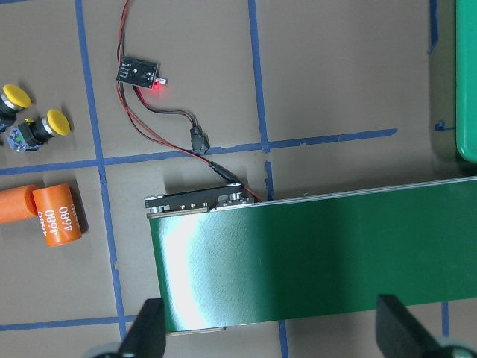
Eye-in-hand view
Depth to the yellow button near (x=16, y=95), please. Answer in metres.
0.475 m, roughly.
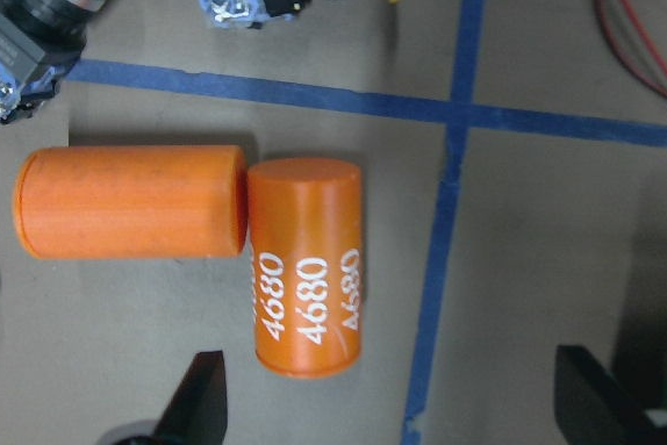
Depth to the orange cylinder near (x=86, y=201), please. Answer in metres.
0.204 m, roughly.
